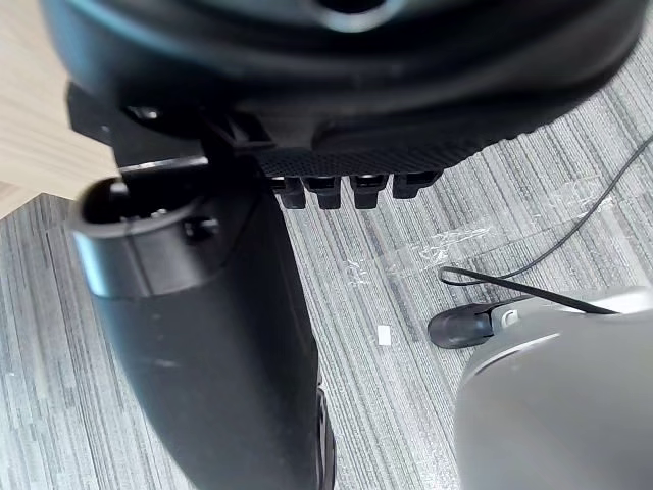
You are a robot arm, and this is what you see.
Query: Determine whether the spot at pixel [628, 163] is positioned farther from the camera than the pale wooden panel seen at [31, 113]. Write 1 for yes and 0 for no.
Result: 1
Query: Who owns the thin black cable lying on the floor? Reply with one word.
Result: Unknown
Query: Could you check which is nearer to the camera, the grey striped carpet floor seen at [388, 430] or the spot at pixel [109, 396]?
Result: grey striped carpet floor seen at [388, 430]
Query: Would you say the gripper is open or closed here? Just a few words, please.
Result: Can't tell from this view
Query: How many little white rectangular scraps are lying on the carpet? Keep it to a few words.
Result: Just one
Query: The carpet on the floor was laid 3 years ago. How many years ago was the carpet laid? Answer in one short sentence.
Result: The carpet was laid 3 years ago.
